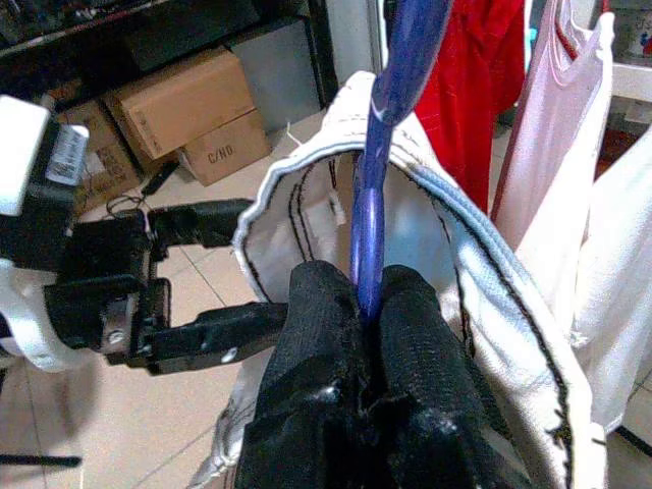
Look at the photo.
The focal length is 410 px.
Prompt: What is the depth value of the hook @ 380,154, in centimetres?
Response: Somewhere near 7.8 cm.

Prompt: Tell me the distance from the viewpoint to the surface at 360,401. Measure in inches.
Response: Roughly 2.4 in.

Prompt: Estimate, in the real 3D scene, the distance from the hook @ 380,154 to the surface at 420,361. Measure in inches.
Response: About 1.5 in apart.

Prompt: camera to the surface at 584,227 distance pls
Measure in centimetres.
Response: The camera is 34.6 cm from the surface at 584,227.

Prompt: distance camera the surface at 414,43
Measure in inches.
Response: Roughly 2.4 in.

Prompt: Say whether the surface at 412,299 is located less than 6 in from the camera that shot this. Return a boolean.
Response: true

